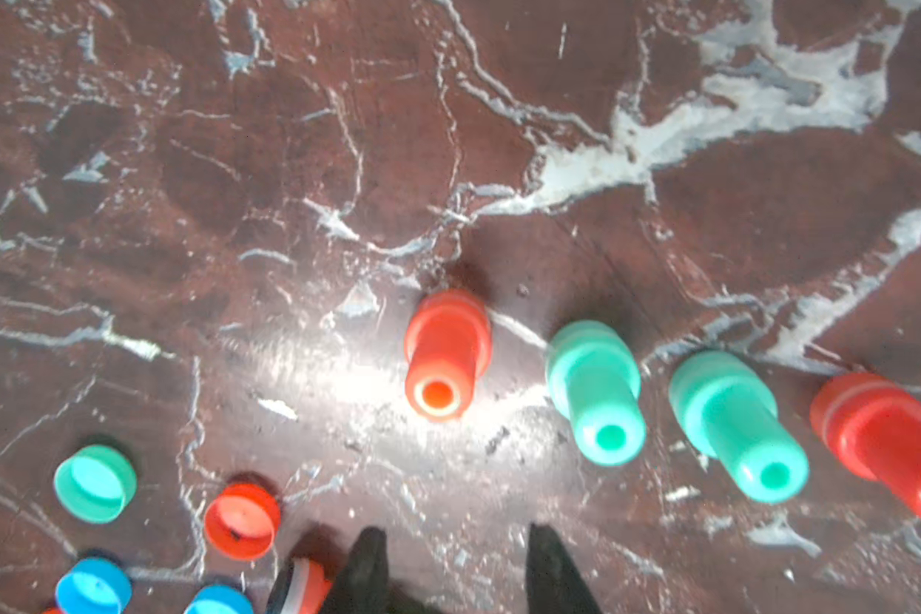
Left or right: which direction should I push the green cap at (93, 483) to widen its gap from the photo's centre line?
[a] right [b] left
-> [b]
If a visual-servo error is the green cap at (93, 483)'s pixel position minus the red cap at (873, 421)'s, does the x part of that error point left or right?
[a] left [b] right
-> [a]
